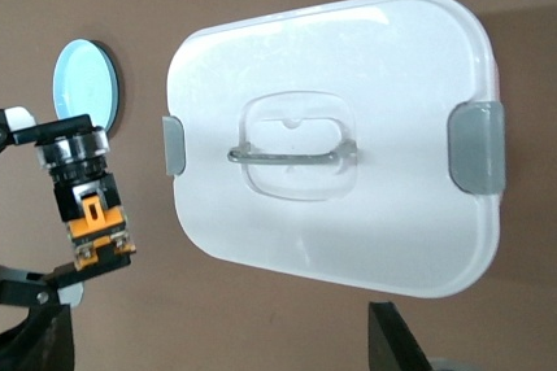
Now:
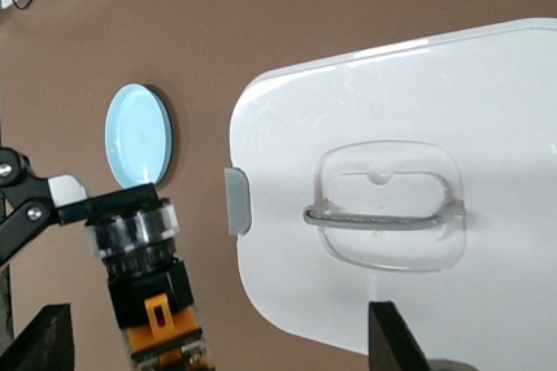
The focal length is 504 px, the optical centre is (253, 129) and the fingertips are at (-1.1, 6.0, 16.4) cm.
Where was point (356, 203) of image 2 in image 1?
[272, 144]
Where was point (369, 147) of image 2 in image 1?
[283, 97]
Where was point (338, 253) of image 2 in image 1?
[257, 187]
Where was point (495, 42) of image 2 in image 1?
[382, 9]
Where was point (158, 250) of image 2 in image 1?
[92, 164]
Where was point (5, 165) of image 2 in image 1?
out of view
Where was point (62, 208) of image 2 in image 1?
[17, 132]
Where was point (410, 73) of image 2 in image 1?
[317, 33]
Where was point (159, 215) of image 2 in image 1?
[92, 138]
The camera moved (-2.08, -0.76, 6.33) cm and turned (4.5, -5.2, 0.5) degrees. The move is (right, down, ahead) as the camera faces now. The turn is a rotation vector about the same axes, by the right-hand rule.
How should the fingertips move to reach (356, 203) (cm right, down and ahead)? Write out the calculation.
In image 1: (272, 144)
Lens distortion: small
Corrected for the turn = (272, 144) rotated by (-4.5, 5.2, -0.5) degrees = (319, 184)
Shift in x = 319 - 356 = -37 px
Pixels from centre = 319 - 253 = 66 px
Depth = (focal length * move right - pixels from centre * move ahead) / shift = (504 * (-2.08) - 66 * 6.33) / (-37) = (-1048.32 - 417.78) / (-37) = -1466.1 / (-37) = 39.6 cm
Right of the camera = (x - centre x) * depth / focal length = (356 - 253) * 39.6 / 504 = 8.1 cm
Down from the camera = (y - centre y) * depth / focal length = (203 - 129) * 39.6 / 504 = 5.8 cm
Offset = (right, down, depth) - fingertips = (8.1, 5.8, 39.6) - (-1.1, 6.0, 16.4) = (9.2, -0.2, 23.2) cm
Between the fingers? no
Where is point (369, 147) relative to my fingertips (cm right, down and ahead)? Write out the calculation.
In image 1: (283, 97)
Lens distortion: small
Corrected for the turn = (283, 97) rotated by (-4.5, 5.2, -0.5) degrees = (329, 136)
Shift in x = 329 - 369 = -40 px
Pixels from centre = 329 - 253 = 76 px
Depth = (focal length * move right - pixels from centre * move ahead) / shift = (504 * (-2.08) - 76 * 6.33) / (-40) = (-1048.32 - 481.08) / (-40) = -1529.4 / (-40) = 38.2 cm
Right of the camera = (x - centre x) * depth / focal length = (369 - 253) * 38.2 / 504 = 8.8 cm
Down from the camera = (y - centre y) * depth / focal length = (147 - 129) * 38.2 / 504 = 1.4 cm
Offset = (right, down, depth) - fingertips = (8.8, 1.4, 38.2) - (-1.1, 6.0, 16.4) = (9.9, -4.6, 21.8) cm
Between the fingers? no
